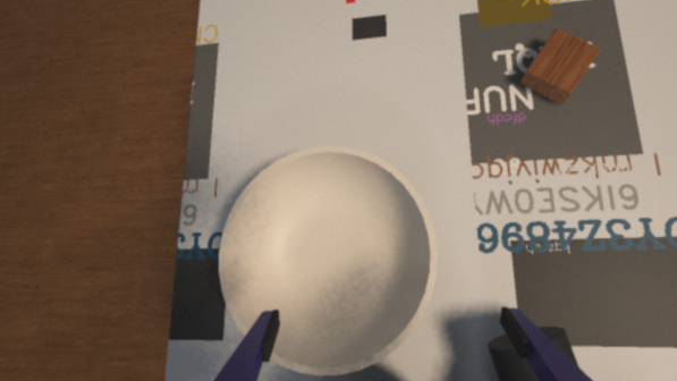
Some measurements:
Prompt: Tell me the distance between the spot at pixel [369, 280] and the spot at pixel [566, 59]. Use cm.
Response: 15cm.

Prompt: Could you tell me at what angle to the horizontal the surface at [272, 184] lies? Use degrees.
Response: 66°.

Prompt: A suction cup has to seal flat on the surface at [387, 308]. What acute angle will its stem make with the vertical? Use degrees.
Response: 44°.

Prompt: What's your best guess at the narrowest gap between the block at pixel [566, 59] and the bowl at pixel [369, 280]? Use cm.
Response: 8cm.

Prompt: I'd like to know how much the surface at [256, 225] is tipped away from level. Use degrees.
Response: 54°.

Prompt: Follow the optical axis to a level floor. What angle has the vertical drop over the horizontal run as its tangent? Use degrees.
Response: 73°.

